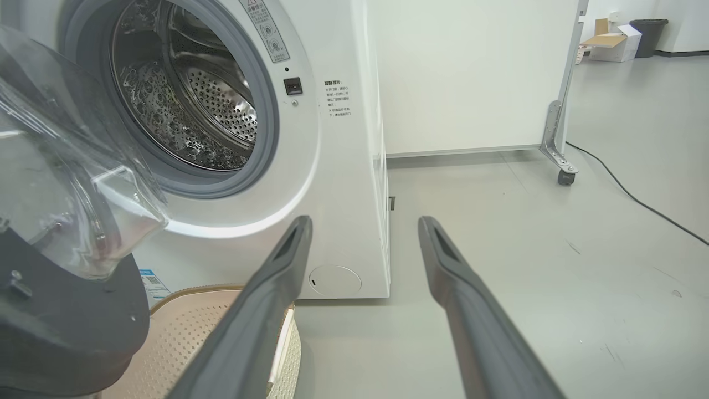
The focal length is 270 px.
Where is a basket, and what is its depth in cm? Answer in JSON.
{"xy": [188, 313], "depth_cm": 49.7}
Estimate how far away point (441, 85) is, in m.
0.839
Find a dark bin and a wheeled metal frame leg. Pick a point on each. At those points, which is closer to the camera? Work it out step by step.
Dark bin: pixel (648, 26), depth ≈ 187.0 cm
Wheeled metal frame leg: pixel (567, 173), depth ≈ 79.4 cm
Compare the depths: 79.4 < 187.0
Answer: wheeled metal frame leg
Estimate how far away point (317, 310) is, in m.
0.568
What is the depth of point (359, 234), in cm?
44.9
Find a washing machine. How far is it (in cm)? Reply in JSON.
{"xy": [257, 56], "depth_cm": 32.4}
